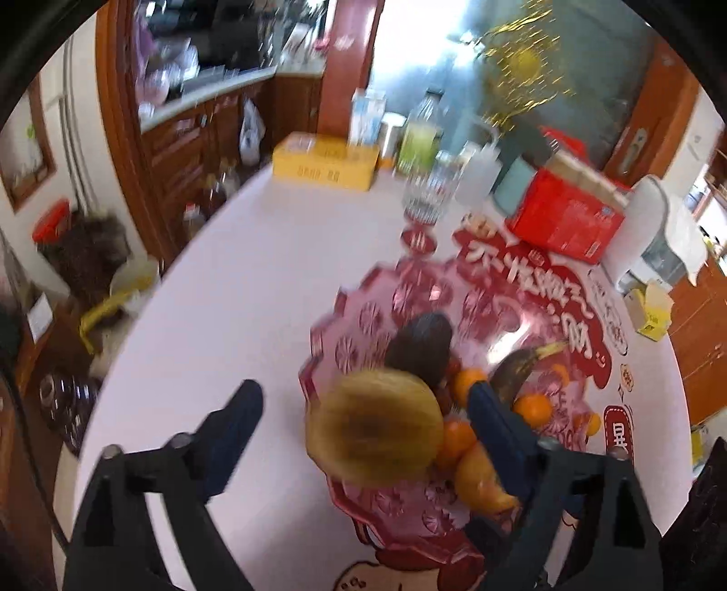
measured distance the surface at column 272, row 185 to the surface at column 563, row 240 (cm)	56.2
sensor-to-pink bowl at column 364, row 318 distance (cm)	24.7
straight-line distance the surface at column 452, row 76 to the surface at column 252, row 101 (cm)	148.9
